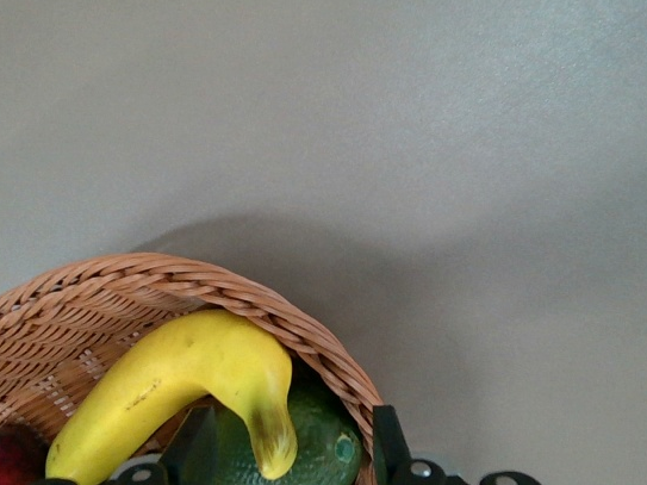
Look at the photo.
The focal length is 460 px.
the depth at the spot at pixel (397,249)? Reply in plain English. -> Somewhere near 24.8cm.
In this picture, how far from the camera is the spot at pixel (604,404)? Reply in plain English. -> Its depth is about 24.0cm.
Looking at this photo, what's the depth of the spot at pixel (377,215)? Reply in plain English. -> Approximately 24.7cm.
